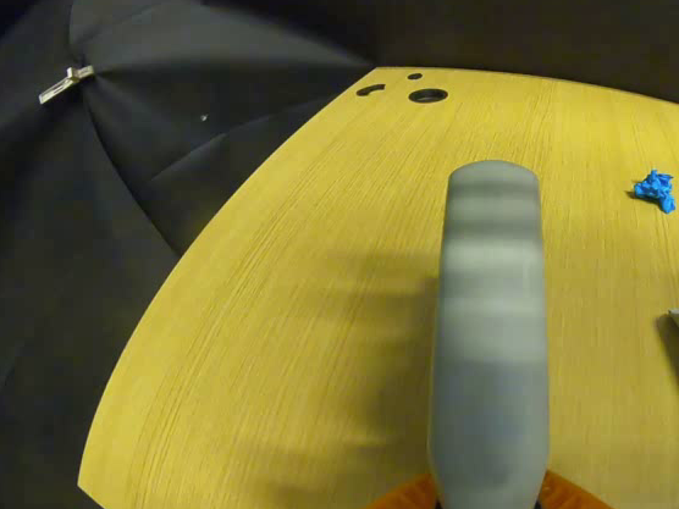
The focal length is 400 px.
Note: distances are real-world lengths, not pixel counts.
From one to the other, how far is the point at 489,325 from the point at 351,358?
0.16 meters

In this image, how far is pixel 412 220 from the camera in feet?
1.09

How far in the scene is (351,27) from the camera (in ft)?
1.81

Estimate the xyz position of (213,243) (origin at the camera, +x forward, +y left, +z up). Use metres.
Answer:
(0.383, 0.130, 0.015)

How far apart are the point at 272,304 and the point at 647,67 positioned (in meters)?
0.59

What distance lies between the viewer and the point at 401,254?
307 millimetres

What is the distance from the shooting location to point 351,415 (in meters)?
0.22

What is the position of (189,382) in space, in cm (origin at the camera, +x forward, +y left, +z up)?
(27.5, 12.4, -10.3)

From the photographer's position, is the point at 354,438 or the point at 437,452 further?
the point at 354,438

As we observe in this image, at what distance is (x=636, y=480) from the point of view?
0.14 m

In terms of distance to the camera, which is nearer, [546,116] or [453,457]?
[453,457]

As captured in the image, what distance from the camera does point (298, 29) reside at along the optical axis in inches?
22.68

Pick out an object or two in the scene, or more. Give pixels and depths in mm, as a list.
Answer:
- desk (250,336): 290 mm
- broom (490,336): 105 mm

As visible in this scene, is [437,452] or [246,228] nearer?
[437,452]

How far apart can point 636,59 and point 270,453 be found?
2.184 ft

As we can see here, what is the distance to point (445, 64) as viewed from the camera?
0.56 meters

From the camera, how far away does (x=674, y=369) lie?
17.5 centimetres

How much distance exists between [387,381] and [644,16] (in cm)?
57.5
